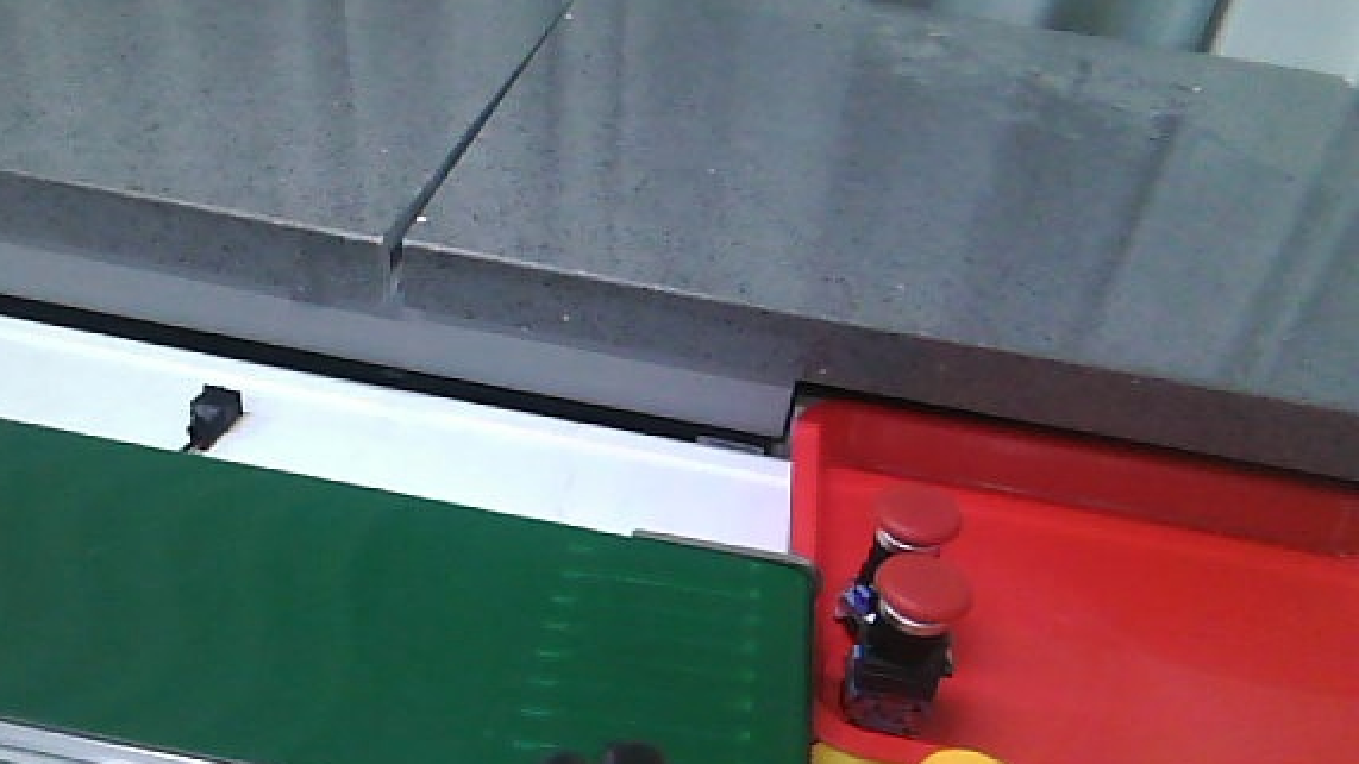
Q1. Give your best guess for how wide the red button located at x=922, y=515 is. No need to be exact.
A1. roughly 4 cm

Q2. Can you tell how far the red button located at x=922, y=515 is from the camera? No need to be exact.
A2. roughly 50 cm

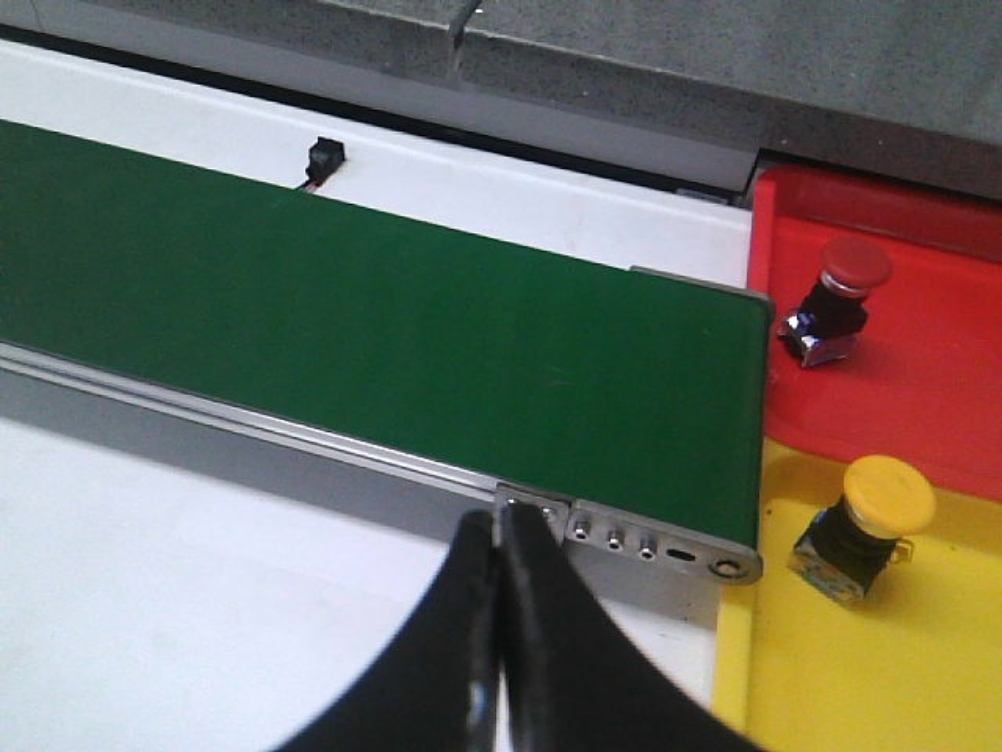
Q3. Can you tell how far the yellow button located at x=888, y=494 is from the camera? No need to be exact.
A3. roughly 33 cm

